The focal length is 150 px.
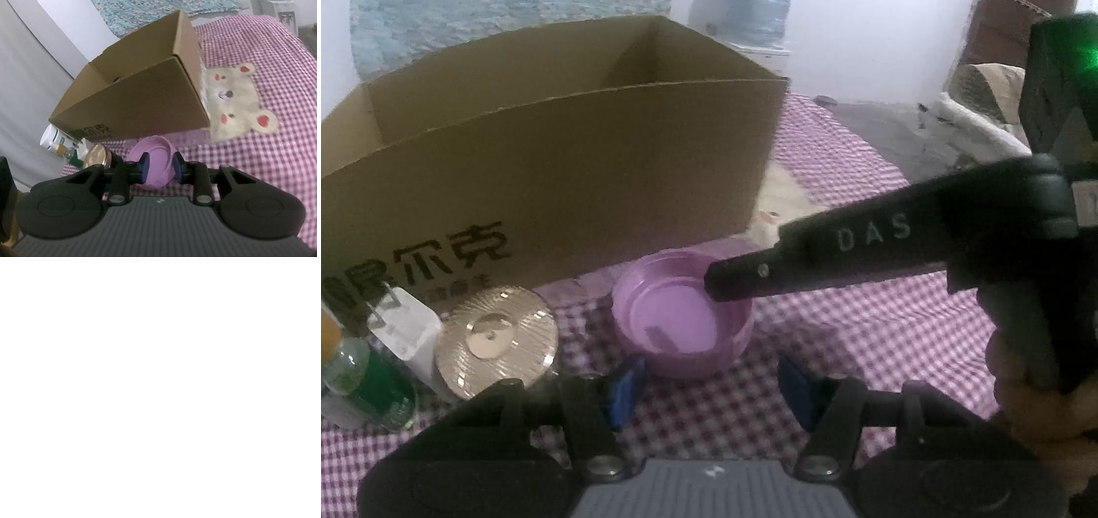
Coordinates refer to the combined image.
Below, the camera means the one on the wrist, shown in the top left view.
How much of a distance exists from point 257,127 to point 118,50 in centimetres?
34.0

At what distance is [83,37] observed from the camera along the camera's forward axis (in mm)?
905

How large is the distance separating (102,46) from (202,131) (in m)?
1.244

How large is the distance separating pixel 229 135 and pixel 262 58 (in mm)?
169

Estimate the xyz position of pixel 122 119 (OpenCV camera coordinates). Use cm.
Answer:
(-5.7, -0.6, 20.8)

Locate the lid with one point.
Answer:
(158, 150)

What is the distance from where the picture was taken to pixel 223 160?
0.155 metres

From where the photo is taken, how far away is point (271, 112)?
151 millimetres

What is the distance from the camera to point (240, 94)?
0.637 feet

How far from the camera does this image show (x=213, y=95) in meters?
0.221

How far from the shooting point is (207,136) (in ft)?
0.602

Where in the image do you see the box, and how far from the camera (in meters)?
(138, 105), 0.176 meters

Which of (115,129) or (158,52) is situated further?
(158,52)

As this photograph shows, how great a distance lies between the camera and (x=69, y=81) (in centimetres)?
108.8

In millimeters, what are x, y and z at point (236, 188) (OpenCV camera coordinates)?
(37, 32, 61)

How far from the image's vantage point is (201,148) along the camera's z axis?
0.584ft

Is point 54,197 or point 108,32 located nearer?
point 54,197

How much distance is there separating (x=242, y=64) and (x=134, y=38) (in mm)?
236

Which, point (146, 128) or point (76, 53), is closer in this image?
point (146, 128)
